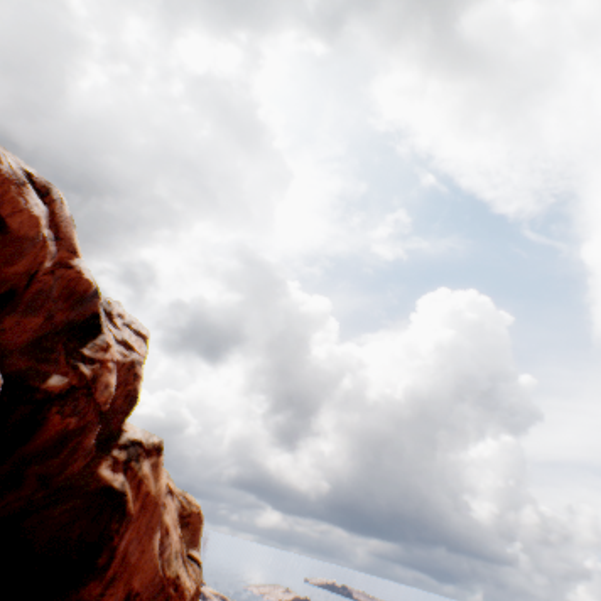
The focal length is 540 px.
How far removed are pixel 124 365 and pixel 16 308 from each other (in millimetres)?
4370

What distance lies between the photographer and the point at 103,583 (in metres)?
12.8

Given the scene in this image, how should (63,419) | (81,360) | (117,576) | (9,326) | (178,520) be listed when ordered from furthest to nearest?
(178,520) > (117,576) > (81,360) > (63,419) > (9,326)

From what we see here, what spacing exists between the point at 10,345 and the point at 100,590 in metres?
5.97

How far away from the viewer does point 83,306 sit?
12827 mm

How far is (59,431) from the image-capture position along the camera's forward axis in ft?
36.8

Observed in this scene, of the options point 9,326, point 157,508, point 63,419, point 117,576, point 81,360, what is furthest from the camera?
point 157,508

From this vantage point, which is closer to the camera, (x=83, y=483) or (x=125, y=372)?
(x=83, y=483)

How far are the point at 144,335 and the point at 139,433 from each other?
3.19 metres

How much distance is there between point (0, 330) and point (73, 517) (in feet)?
13.7

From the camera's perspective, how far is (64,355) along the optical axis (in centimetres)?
1194

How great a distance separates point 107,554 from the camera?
1234 centimetres

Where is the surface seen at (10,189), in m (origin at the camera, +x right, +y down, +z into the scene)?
(-4.48, -1.81, 8.99)

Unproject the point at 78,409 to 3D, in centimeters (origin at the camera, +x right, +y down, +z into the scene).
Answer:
(-437, 212, 1173)

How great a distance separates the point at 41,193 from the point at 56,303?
236 centimetres

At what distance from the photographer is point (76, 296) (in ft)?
38.5

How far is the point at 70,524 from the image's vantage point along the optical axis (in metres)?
11.8

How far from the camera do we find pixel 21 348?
432 inches

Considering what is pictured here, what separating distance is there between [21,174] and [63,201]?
1.38 m

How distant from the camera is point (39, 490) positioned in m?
11.7

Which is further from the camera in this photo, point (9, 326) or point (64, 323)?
point (64, 323)

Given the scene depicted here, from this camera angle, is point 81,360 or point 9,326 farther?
point 81,360

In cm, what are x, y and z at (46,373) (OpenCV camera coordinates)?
(-479, 134, 1122)
